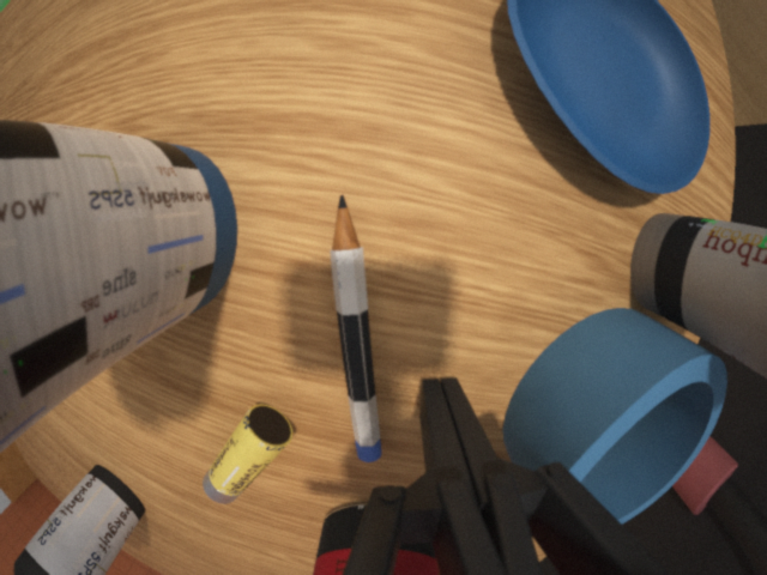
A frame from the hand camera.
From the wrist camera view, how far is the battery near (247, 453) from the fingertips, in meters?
0.078 meters
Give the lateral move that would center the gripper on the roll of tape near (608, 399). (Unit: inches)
1.7 inches to the right
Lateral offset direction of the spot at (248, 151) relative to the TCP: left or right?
left
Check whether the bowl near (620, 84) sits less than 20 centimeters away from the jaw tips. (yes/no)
yes
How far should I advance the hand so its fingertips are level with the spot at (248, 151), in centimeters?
0.8 centimeters
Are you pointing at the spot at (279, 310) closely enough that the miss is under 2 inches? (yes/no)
no
